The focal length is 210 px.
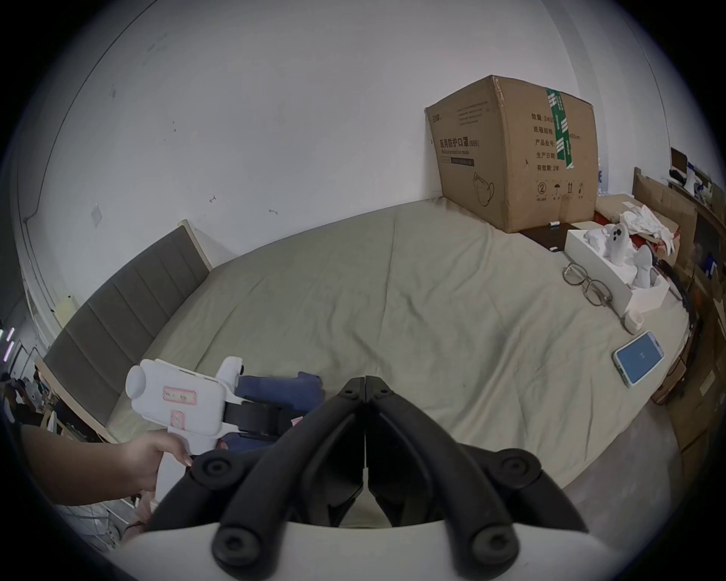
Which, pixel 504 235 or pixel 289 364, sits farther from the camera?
pixel 504 235

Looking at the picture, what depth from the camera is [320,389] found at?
1.002 feet

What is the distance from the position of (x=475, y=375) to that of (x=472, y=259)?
32.8 cm

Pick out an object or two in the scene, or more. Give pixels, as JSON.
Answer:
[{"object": "phone", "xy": [638, 357]}]

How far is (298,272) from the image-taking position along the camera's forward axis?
2.286 ft

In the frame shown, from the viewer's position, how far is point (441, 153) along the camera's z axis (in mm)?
872

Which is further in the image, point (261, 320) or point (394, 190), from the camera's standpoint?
point (394, 190)

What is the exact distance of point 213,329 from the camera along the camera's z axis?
0.555 meters

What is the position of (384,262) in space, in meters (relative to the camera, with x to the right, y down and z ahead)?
(0.062, -0.079, 0.597)

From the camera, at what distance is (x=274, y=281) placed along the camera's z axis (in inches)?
27.39

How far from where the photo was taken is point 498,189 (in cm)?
54.7

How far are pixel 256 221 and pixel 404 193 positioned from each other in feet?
2.759

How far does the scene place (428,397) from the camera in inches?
10.50

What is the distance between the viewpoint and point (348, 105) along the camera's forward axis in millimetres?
788

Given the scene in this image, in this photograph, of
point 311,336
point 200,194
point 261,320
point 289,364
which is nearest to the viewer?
point 289,364

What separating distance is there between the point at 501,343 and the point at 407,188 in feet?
3.232

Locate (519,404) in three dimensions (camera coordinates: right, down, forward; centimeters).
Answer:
(20.9, 15.2, 20.9)

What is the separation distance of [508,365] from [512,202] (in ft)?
1.706
